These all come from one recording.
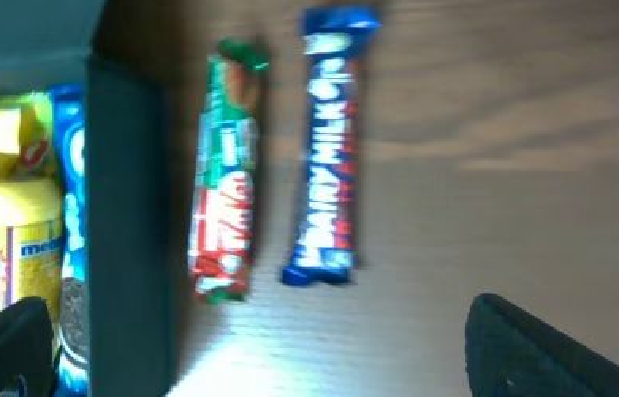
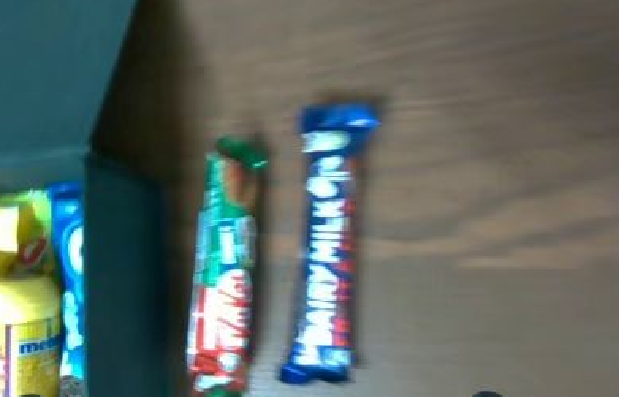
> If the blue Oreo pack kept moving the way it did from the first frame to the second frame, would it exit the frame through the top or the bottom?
the bottom
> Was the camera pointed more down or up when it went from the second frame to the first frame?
down
